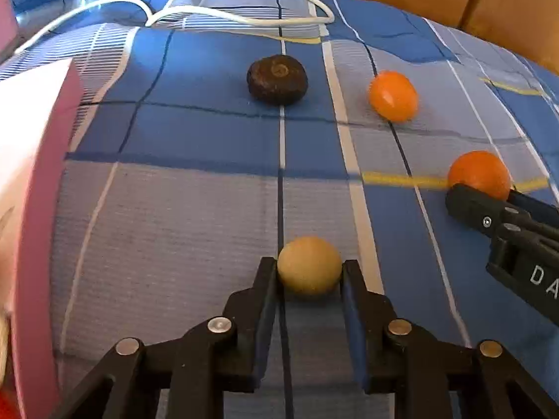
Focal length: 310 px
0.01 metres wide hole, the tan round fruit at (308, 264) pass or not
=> No.
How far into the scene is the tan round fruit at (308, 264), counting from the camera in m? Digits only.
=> 0.110
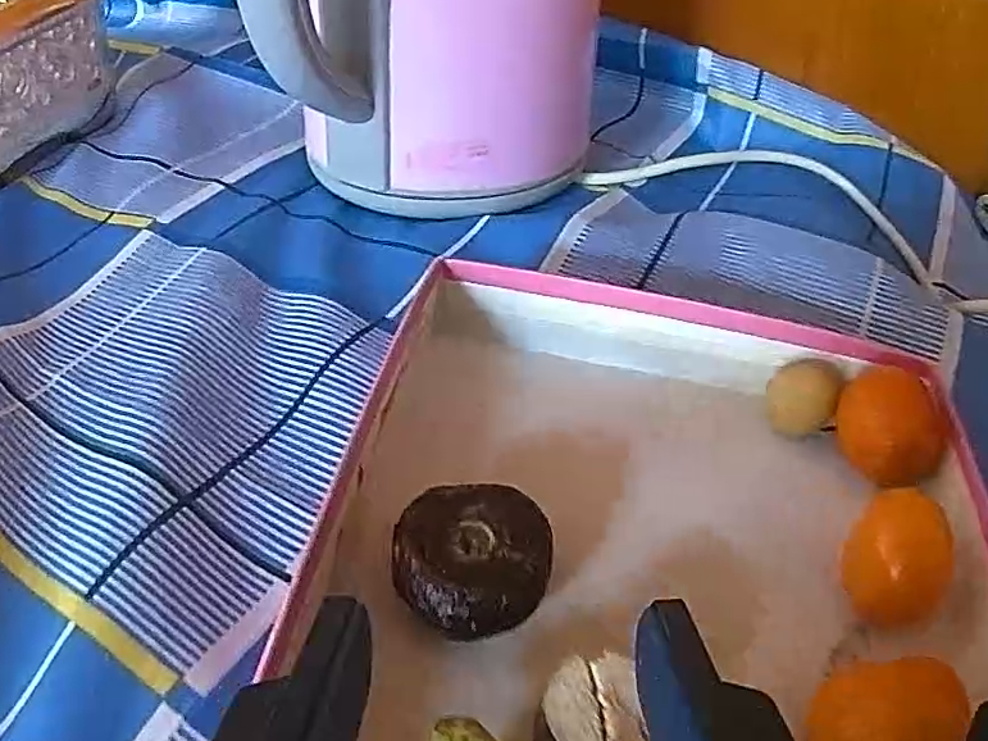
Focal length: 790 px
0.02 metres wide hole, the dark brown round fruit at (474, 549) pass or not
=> No.
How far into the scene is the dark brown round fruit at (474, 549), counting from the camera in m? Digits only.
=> 0.189
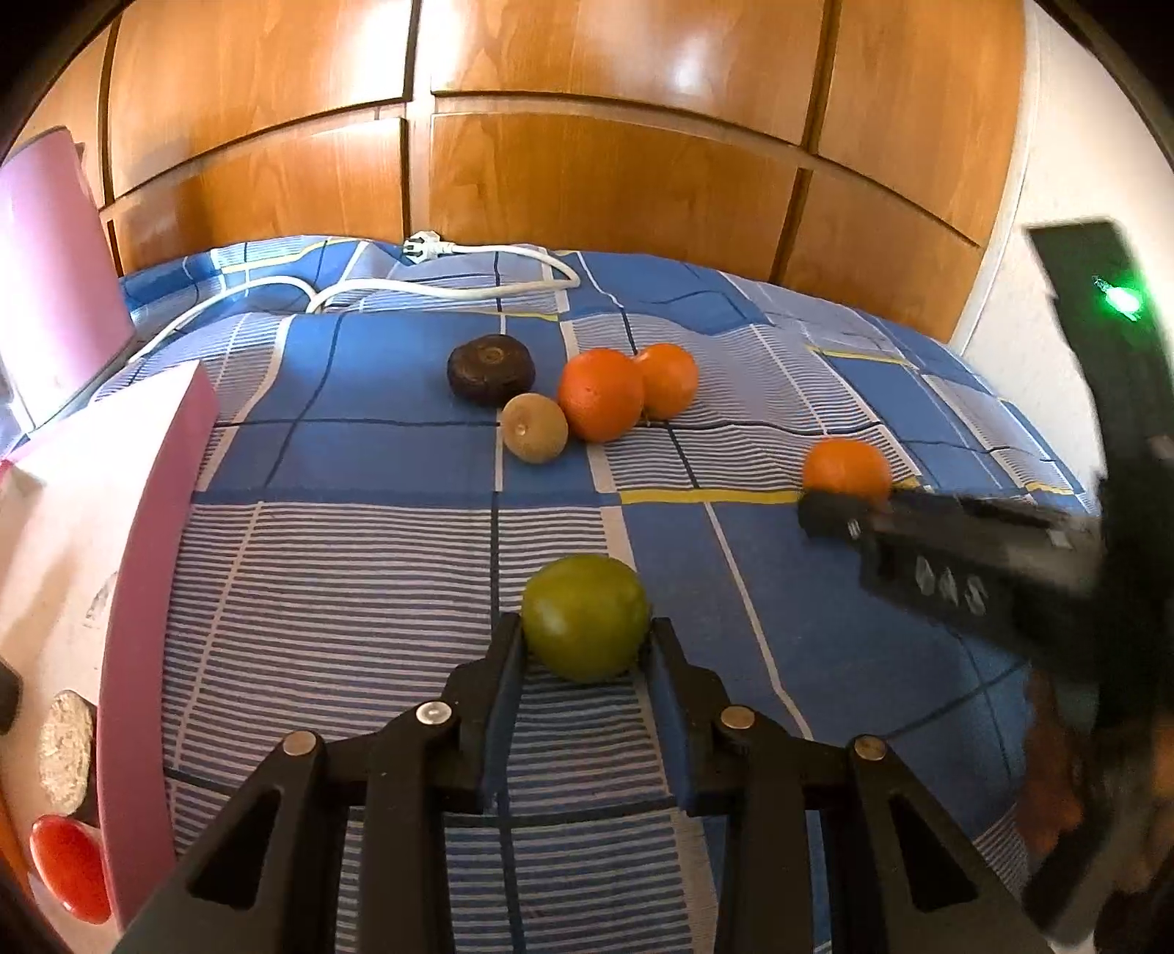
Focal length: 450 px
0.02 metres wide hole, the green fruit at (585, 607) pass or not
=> No.
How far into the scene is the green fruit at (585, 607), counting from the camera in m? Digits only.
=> 0.101
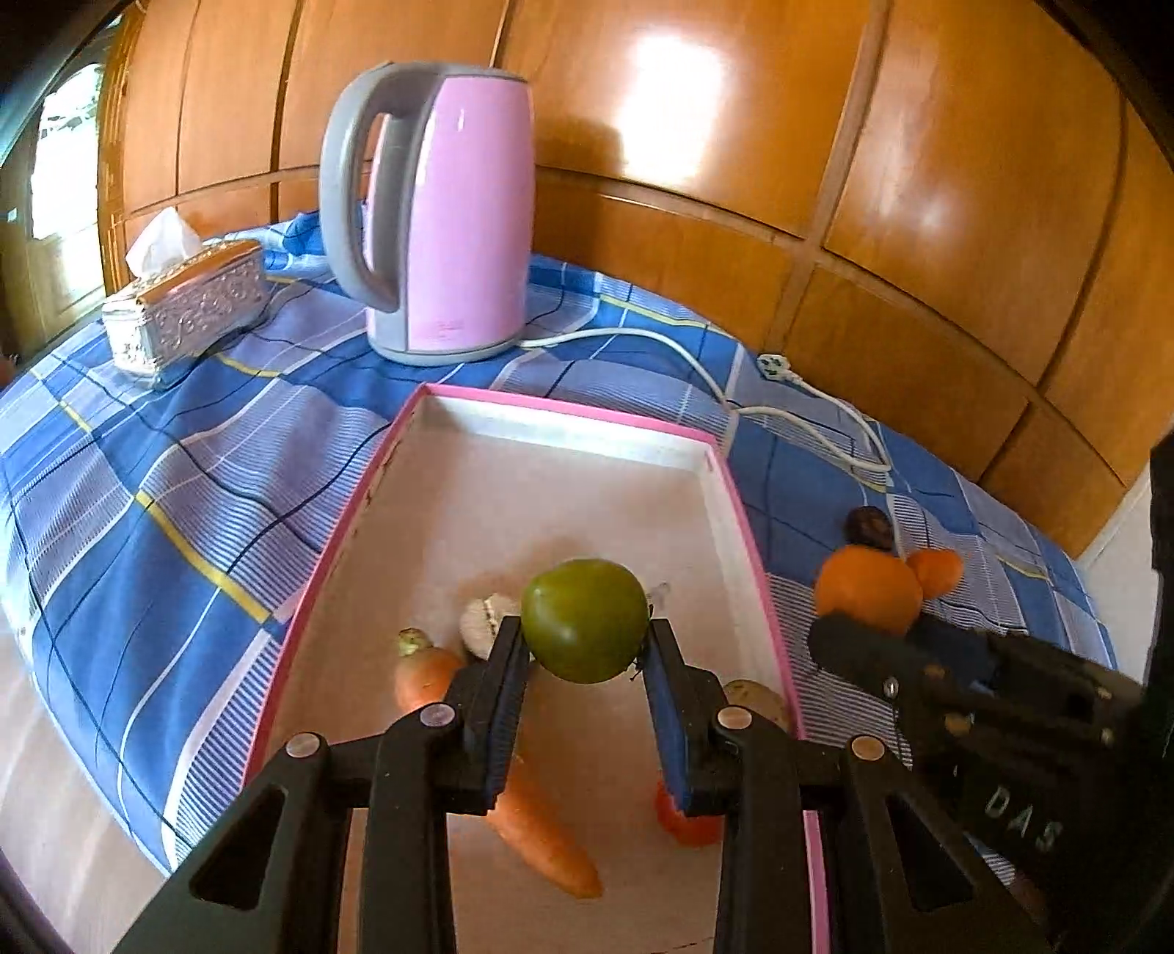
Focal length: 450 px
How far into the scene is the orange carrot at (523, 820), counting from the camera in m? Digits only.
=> 0.110
